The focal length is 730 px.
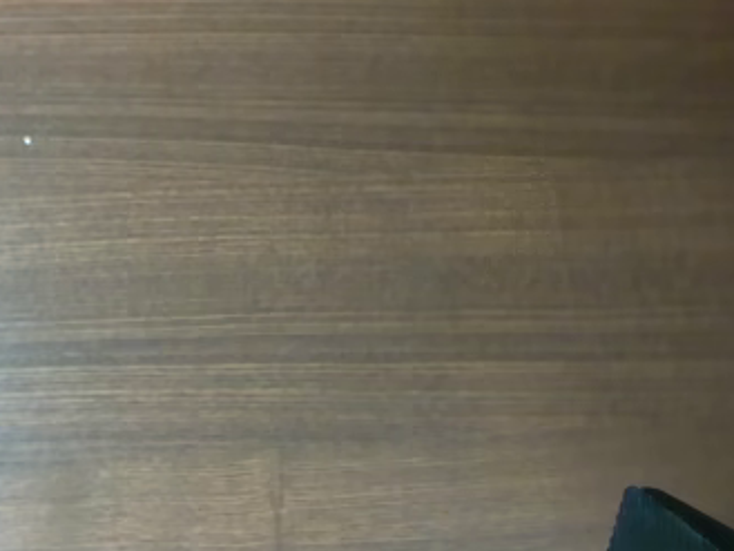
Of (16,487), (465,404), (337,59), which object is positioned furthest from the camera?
(337,59)

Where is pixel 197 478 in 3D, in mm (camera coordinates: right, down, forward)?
(-88, 105, 369)

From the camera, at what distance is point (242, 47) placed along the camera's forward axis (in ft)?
1.395

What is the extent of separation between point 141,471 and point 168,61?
235 millimetres

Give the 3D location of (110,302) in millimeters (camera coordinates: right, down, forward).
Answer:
(-140, 15, 379)

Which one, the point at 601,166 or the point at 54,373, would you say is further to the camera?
the point at 601,166

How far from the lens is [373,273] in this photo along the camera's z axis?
41.0cm

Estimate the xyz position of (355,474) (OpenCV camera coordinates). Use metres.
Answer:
(-0.007, 0.104, 0.384)

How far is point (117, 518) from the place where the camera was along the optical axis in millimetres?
357

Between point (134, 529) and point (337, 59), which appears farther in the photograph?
point (337, 59)

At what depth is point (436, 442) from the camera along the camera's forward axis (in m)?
0.396

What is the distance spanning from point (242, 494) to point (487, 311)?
0.167 meters

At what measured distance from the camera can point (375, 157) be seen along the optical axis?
1.396ft

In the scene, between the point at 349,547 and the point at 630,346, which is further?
the point at 630,346

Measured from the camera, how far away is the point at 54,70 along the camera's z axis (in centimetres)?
40.1

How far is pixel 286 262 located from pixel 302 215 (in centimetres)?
2.9

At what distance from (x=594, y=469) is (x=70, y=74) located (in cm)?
36.7

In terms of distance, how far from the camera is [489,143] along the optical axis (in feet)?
1.445

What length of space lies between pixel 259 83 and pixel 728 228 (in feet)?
0.945

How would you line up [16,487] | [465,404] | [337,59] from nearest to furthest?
[16,487]
[465,404]
[337,59]

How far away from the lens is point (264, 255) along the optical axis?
40.1cm

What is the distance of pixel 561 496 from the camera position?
0.402 metres

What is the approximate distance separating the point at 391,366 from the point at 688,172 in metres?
0.217
